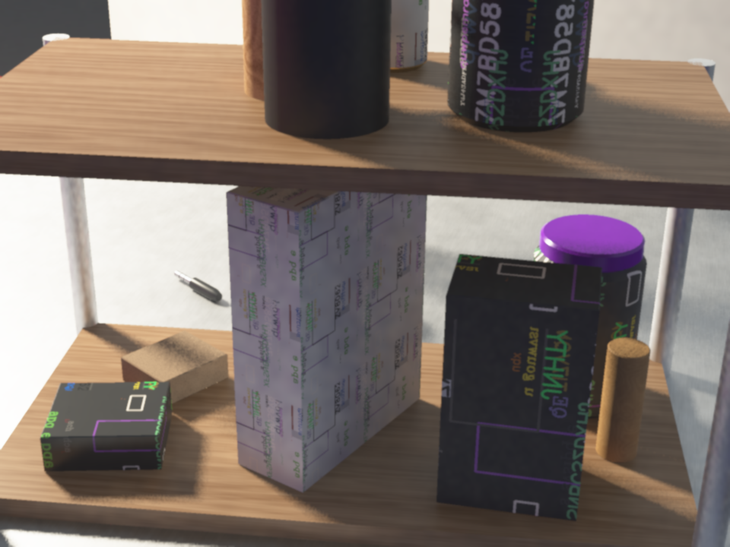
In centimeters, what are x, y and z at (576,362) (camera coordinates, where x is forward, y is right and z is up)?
(73.4, 13.3, -5.6)

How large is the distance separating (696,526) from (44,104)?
506 mm

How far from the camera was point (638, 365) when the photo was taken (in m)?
0.812

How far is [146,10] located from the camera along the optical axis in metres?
1.748

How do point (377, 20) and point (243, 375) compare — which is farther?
point (243, 375)

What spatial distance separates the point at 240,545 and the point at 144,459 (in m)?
0.101

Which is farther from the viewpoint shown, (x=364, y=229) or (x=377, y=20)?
(x=364, y=229)

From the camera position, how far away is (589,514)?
0.794 m

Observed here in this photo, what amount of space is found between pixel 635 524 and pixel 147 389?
1.205 ft

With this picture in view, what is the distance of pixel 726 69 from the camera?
5.125 feet

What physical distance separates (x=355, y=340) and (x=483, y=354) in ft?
0.357

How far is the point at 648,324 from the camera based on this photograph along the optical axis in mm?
1073

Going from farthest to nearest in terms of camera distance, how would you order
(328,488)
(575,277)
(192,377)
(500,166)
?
(192,377)
(328,488)
(575,277)
(500,166)

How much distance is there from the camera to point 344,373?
0.816 meters

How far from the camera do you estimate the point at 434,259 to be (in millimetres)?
1193

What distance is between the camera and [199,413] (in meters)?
0.902

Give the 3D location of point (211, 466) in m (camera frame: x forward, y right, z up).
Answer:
(0.840, -0.111, -0.139)
